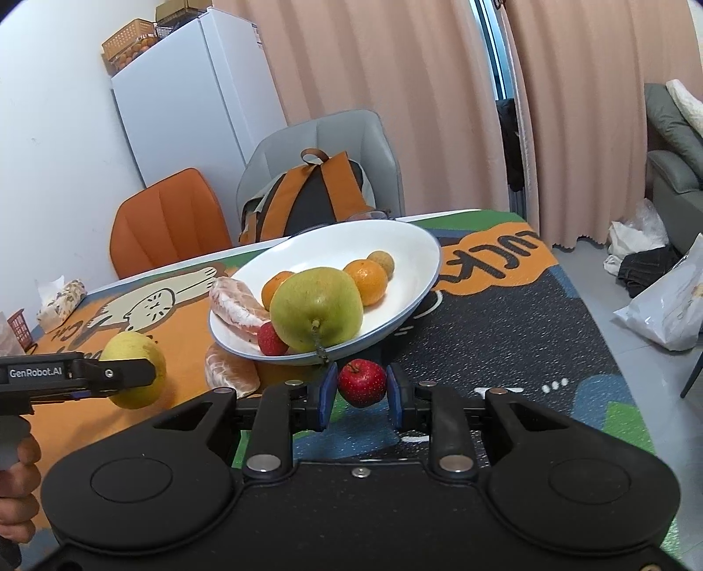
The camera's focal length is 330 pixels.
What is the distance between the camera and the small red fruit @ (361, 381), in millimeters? 126 mm
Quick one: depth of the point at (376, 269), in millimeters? 263 mm
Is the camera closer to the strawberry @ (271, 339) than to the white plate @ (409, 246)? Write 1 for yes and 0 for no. 1
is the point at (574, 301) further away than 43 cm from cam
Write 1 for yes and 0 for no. 0
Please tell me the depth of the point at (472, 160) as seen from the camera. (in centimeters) 134.7 cm
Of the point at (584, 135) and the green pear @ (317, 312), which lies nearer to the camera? the green pear @ (317, 312)
